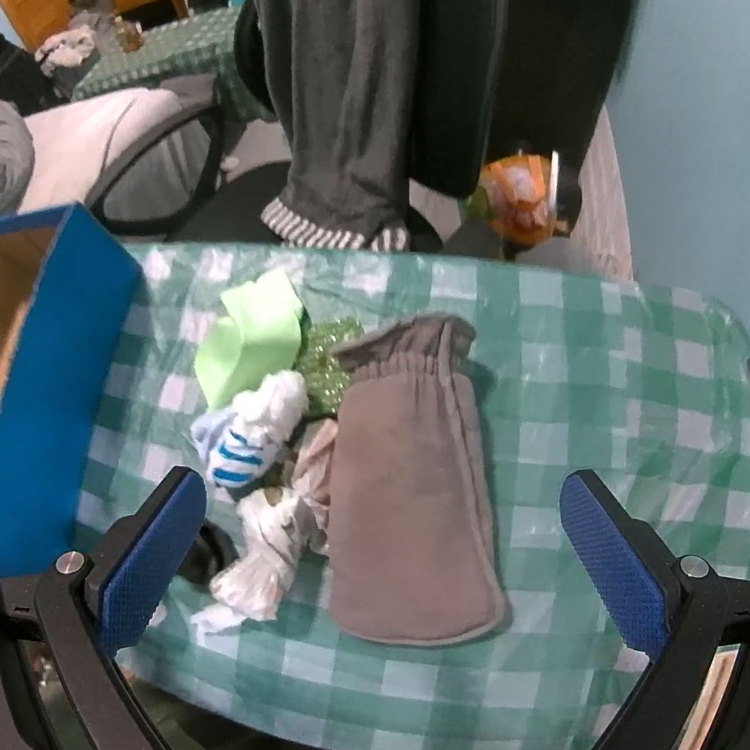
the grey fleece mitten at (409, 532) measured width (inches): 4
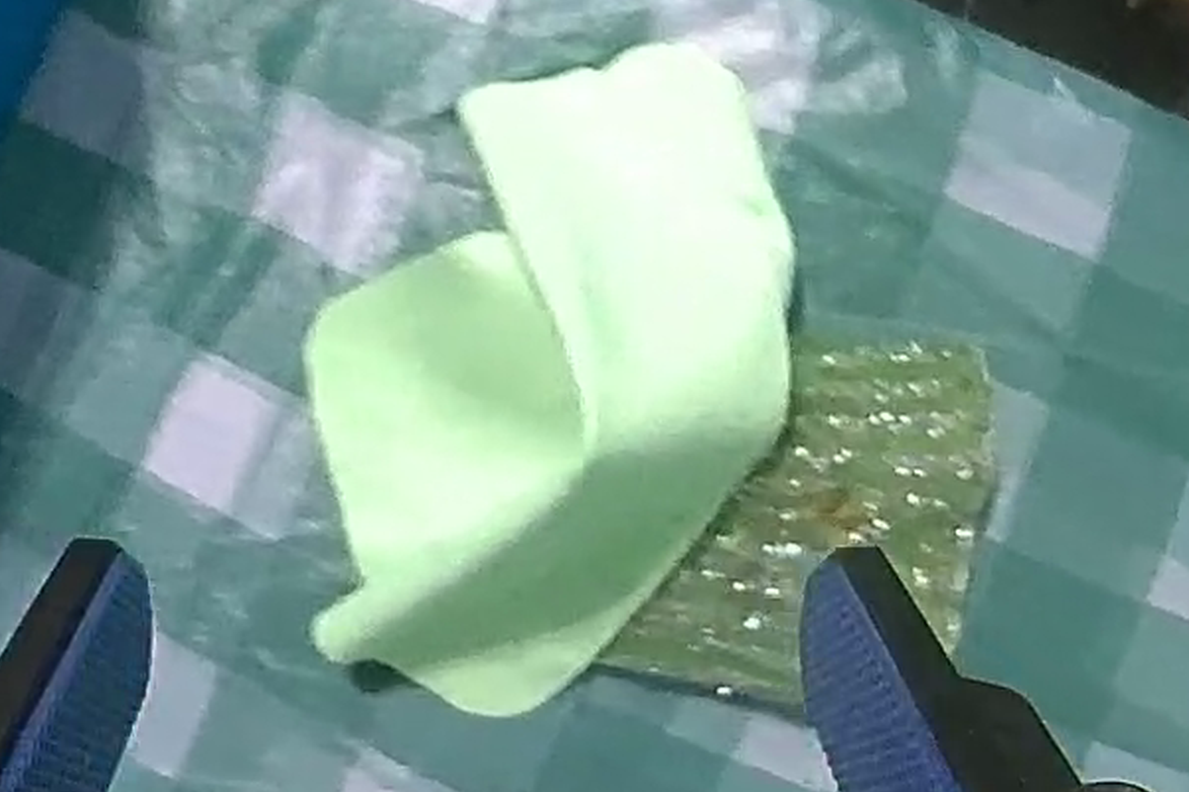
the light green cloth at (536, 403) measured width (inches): 3
